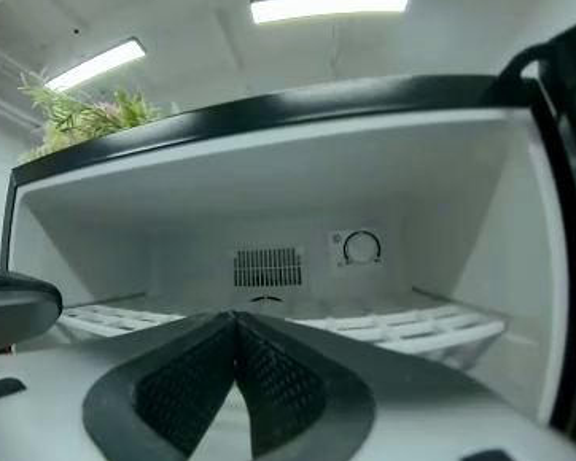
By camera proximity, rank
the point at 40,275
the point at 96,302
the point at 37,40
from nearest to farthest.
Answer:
the point at 40,275 → the point at 96,302 → the point at 37,40

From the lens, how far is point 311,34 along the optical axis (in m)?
2.43

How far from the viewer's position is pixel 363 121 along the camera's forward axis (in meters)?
0.11

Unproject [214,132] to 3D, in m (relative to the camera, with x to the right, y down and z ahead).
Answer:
(-0.037, -0.051, 0.113)

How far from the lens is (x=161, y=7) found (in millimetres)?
1623

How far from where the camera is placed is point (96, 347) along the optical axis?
0.06 m

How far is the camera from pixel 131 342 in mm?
66

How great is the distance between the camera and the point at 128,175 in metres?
0.12

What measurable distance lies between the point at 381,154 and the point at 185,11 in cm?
301.9

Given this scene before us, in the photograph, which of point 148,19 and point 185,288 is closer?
point 185,288

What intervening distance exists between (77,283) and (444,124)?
321 mm

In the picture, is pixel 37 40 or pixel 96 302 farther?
pixel 37 40

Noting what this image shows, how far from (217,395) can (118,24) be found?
333.0 cm

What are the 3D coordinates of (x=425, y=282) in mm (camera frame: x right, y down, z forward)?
(142, 55, 241)

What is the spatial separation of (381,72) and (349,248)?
4.03 meters

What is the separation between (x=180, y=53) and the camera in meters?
2.35

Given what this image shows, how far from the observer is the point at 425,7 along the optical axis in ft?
6.55

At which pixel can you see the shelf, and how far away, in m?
(432, 320), 0.164 m
